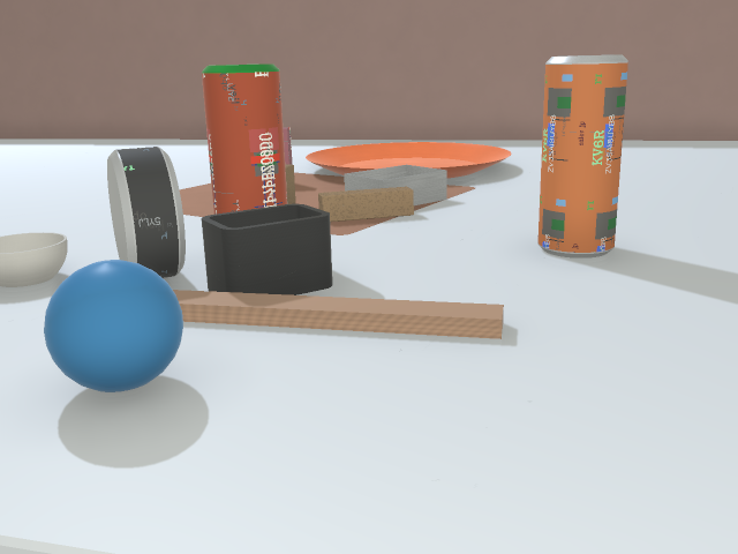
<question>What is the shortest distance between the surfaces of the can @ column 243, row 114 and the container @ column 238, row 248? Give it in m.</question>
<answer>0.032</answer>
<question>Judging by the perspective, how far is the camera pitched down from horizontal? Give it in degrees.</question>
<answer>17</answer>
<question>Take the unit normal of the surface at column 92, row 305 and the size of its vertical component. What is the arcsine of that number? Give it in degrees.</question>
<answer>39</answer>
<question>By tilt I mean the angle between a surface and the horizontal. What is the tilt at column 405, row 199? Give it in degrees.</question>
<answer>90</answer>
